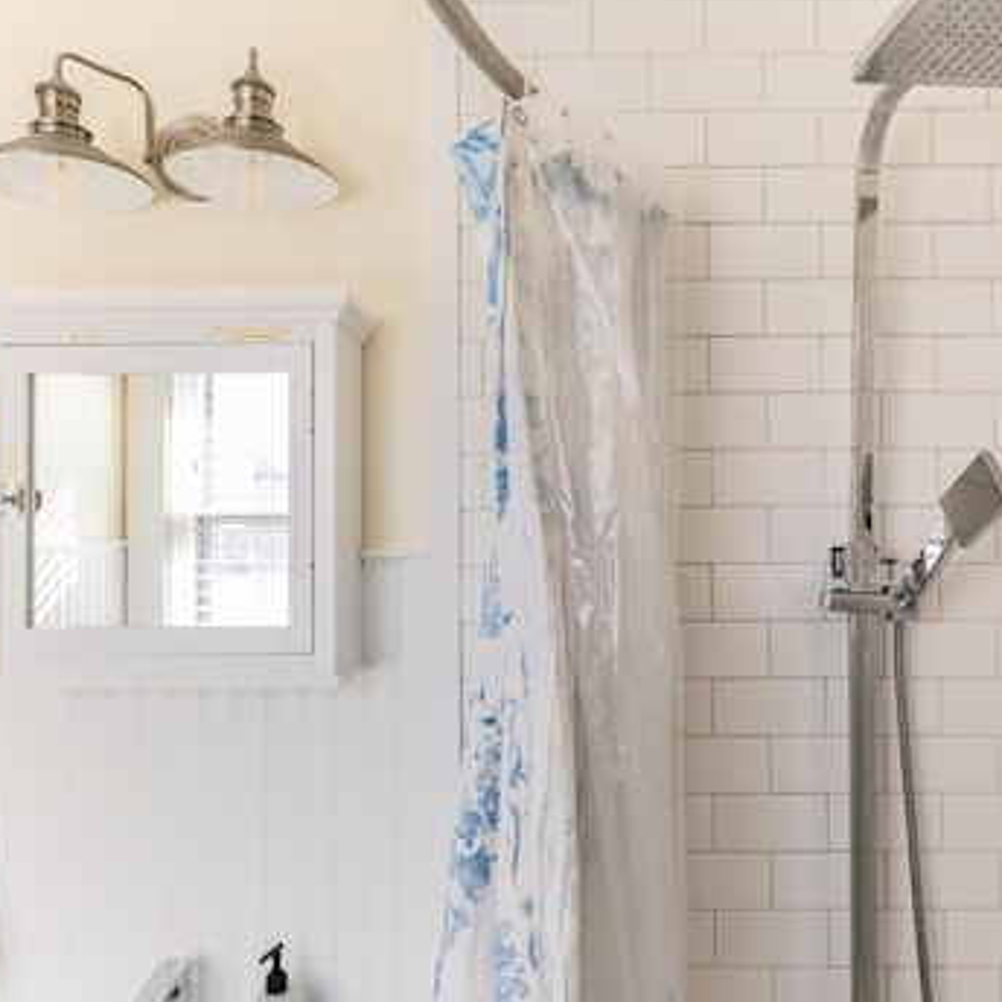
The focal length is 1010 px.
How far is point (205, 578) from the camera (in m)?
1.169
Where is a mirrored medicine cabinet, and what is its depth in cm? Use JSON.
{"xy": [173, 484], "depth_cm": 117.1}
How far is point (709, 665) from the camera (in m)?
1.239
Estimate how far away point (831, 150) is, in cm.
124.9
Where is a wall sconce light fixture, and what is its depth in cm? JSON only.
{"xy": [167, 152], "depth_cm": 121.3}
